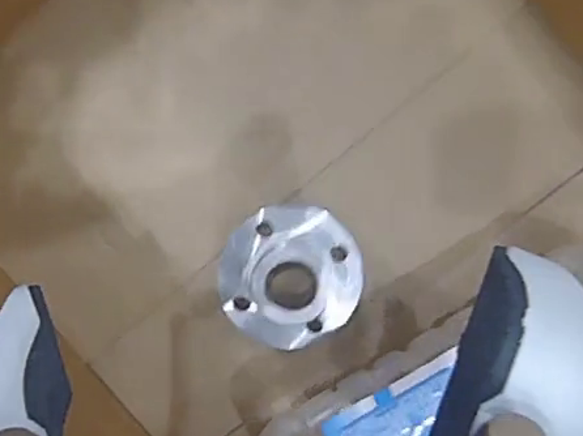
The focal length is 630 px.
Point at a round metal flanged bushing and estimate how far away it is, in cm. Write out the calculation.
Location: (293, 274)
Edges: (218, 277), (362, 277)
Apparent size = 362 - 218 = 144 px
Actual size ~ 5.4 cm
Depth = focal length * actual size / apparent size = 630 * 5.4 / 144 = 23.6 cm
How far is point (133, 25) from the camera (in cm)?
23.2
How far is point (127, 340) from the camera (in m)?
0.250
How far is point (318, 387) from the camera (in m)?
0.250
